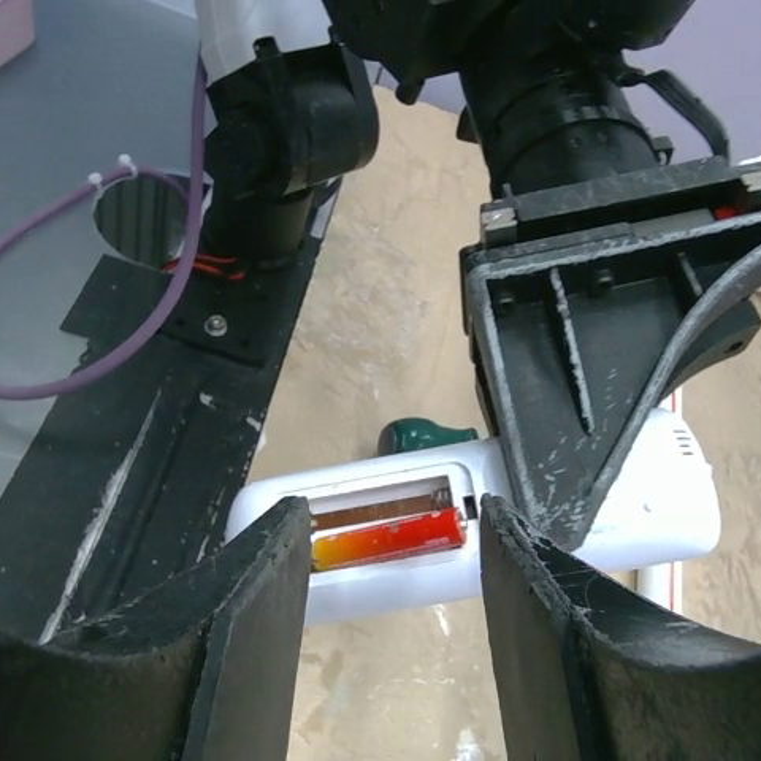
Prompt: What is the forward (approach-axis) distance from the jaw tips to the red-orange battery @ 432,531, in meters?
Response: Around 0.018 m forward.

